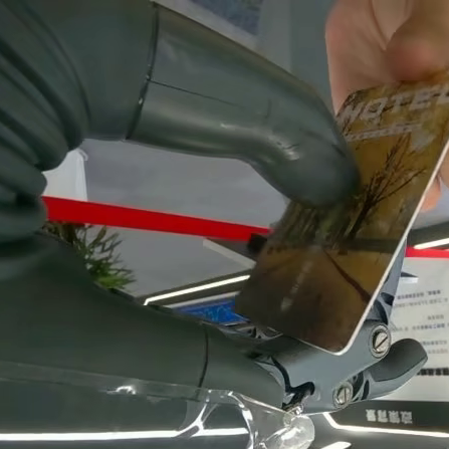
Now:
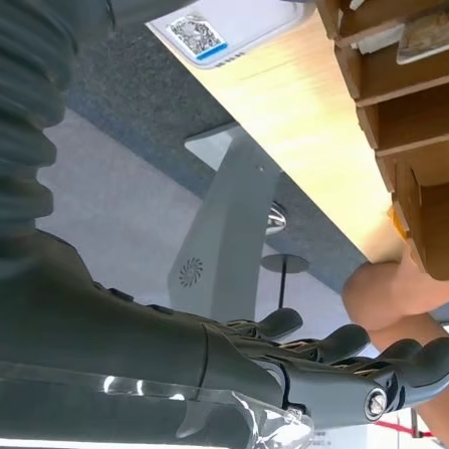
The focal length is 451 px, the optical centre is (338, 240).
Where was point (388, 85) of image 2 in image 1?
out of view
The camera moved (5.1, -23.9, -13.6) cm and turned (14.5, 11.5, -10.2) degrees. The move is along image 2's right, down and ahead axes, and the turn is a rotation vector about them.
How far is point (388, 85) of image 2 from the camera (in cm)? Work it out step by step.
In image 1: out of view, so can't triangulate
Estimated depth: about 19.2 cm
